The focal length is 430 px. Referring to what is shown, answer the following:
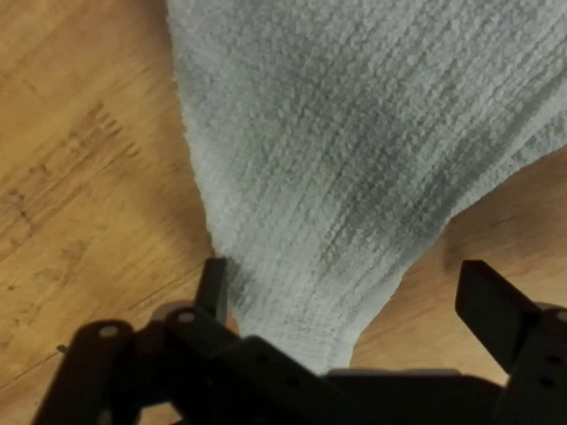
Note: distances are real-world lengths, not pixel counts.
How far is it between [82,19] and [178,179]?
0.196 feet

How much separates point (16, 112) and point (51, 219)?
0.140 ft

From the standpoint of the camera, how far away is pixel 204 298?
5.00 inches

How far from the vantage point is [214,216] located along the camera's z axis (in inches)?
6.08

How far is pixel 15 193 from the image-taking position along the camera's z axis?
16.1 centimetres

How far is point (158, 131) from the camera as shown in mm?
151

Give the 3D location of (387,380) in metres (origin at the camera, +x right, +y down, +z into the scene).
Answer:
(0.022, 0.037, 0.095)

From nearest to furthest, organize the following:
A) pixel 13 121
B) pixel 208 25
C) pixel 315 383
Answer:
pixel 315 383
pixel 208 25
pixel 13 121

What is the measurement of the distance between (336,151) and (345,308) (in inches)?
2.53

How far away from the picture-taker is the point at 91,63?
0.140 m

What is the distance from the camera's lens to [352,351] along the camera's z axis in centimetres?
19.7

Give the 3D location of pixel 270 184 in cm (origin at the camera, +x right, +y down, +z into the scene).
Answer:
(-0.5, -1.0, 15.0)

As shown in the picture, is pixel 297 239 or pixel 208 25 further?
pixel 297 239

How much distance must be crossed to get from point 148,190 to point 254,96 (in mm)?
55

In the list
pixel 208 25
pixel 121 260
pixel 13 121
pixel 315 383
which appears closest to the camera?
pixel 315 383

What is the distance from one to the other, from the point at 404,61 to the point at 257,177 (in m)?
0.059

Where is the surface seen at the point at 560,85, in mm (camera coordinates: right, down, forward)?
(83, -38, 135)

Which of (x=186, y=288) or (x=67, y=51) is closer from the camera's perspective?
(x=67, y=51)

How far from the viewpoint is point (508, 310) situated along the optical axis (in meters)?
0.132

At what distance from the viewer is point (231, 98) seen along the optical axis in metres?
0.138

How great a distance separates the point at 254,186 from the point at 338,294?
0.181 feet

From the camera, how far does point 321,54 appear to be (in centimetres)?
13.3
